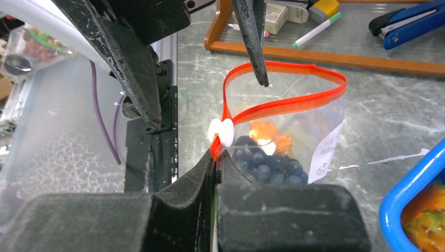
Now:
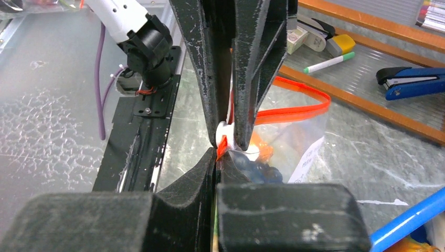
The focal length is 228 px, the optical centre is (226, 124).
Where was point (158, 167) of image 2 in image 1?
[175, 176]
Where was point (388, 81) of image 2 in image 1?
[383, 29]
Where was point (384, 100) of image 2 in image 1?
[384, 50]
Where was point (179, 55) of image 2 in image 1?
[172, 67]
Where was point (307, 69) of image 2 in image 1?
[296, 43]
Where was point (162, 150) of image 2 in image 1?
[176, 160]
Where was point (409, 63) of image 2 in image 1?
[401, 5]
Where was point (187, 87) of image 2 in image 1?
[185, 95]
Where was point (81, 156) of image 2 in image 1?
[105, 184]
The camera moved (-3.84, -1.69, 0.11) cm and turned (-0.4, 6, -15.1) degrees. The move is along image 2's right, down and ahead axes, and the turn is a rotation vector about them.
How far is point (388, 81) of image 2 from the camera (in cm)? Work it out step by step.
Same point in image 1: (383, 29)
Lens distortion: small
Corrected for the turn = (383, 29) rotated by (0.4, -6, 15.1) degrees = (368, 72)
Parallax in x = 368 − 388 = -20 px
Pixels from centre = 368 − 226 = 142 px
Depth = (focal length × move right − pixels from centre × move ahead) / parallax = (228 × (-3.84) − 142 × 0.11) / (-20) = (-875.52 − 15.62) / (-20) = -891.14 / (-20) = 44.6 cm
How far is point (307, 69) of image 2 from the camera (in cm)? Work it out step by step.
Same point in image 1: (296, 43)
Lens distortion: small
Corrected for the turn = (296, 43) rotated by (0.4, -6, 15.1) degrees = (289, 61)
Parallax in x = 289 − 307 = -18 px
Pixels from centre = 289 − 226 = 63 px
Depth = (focal length × move right − pixels from centre × move ahead) / parallax = (228 × (-3.84) − 63 × 0.11) / (-18) = (-875.52 − 6.93) / (-18) = -882.45 / (-18) = 49.0 cm
